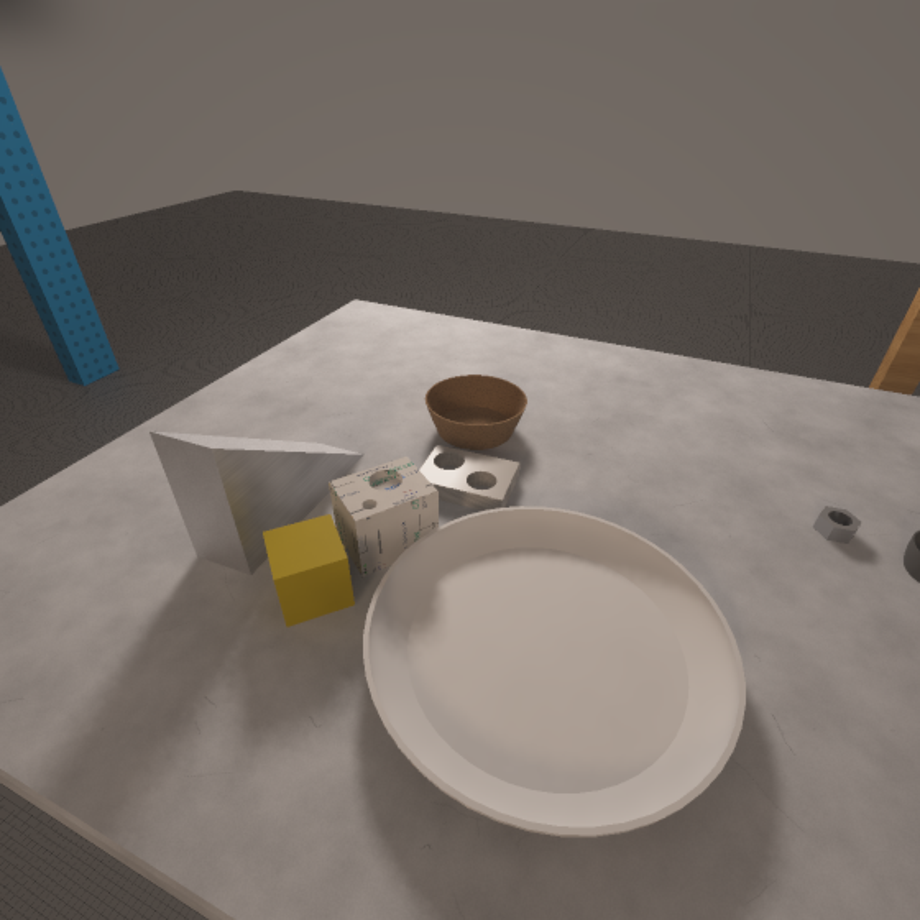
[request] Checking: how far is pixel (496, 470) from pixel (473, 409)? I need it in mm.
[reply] 122
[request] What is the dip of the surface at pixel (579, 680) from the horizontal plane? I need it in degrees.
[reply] 0
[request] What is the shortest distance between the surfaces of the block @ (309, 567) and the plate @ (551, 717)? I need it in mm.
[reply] 19
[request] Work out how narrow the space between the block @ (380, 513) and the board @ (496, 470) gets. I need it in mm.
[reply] 19
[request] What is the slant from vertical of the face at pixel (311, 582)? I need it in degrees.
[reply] 0
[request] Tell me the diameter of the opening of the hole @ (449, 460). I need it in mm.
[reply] 27
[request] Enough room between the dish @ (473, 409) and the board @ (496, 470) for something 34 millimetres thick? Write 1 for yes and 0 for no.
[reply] 0
